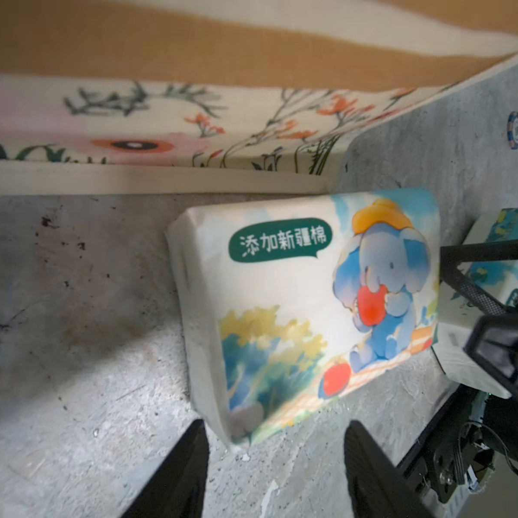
Distance of the cartoon-printed pack seen at 308,279 from the gripper fingertips in inches?
2.0
